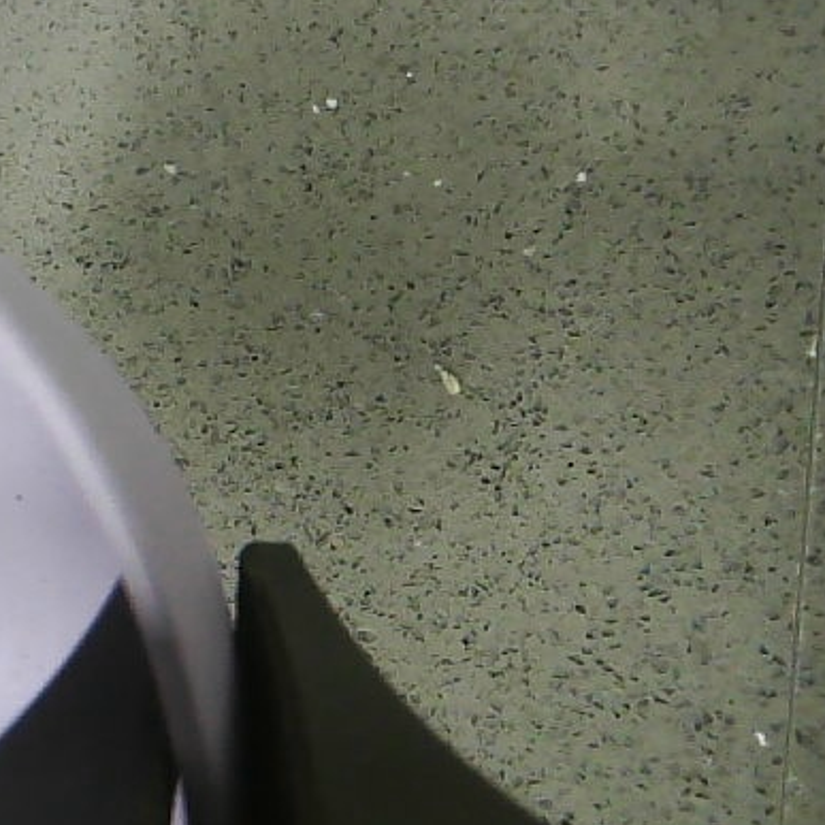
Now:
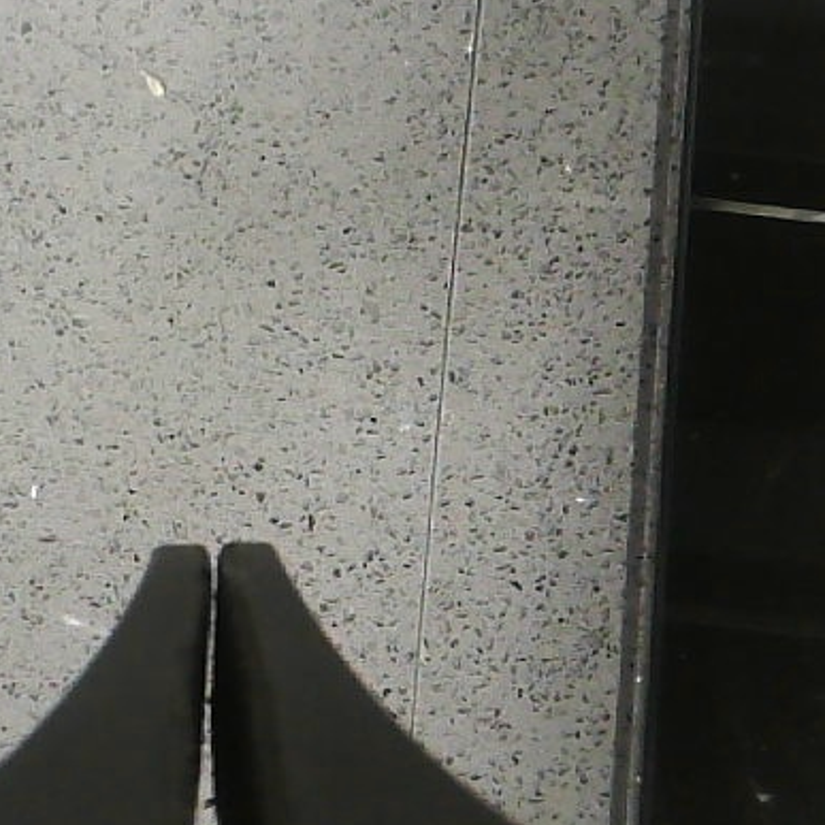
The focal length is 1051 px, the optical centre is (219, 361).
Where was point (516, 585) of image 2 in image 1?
out of view
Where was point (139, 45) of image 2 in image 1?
[434, 337]
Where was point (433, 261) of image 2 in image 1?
[774, 595]
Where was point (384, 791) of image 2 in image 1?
on the gripper
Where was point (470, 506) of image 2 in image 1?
out of view
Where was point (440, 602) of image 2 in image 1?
out of view
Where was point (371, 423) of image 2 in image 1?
[702, 786]
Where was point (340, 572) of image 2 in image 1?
out of view
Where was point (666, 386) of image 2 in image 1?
out of view
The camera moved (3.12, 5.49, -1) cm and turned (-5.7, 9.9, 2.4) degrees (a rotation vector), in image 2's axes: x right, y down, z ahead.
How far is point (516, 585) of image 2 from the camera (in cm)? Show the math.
In image 1: out of view, so can't triangulate
Depth ≈ 28.7 cm
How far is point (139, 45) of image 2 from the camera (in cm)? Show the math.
In image 1: (434, 337)
Lens distortion: small
Corrected for the turn = (434, 337) rotated by (5.7, -9.9, -2.4) degrees = (247, 228)
Parallax in y = 228 - 45 = 183 px
Pixels from centre = 228 - 361 = -133 px
Depth = (focal length * move down - pixels from centre * move ahead) / parallax = (1051 * 5.49 - (-133) * (-1)) / 183 = (5769.99 - 133) / 183 = 5636.99 / 183 = 30.8 cm
